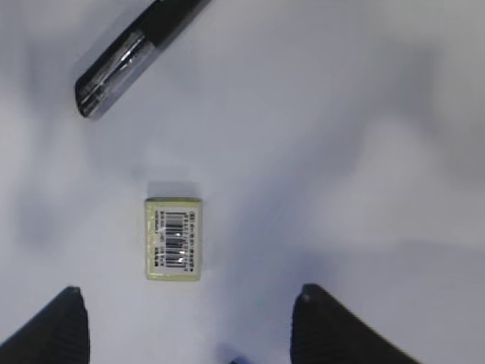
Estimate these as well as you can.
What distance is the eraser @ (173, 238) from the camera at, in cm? 17.4 cm
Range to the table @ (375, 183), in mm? 176 mm
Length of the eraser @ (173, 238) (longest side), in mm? 32 mm
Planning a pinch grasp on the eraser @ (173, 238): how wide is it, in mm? 22 mm
